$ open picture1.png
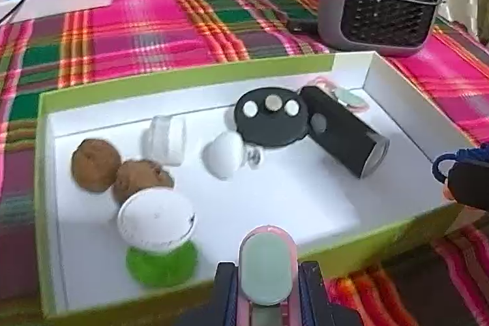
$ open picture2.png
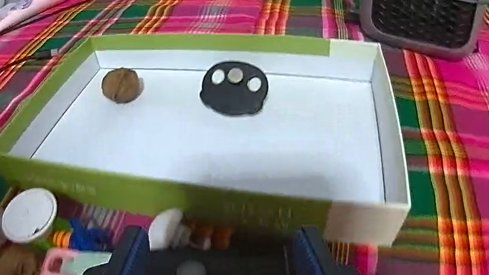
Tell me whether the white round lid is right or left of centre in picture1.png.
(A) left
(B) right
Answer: (A) left
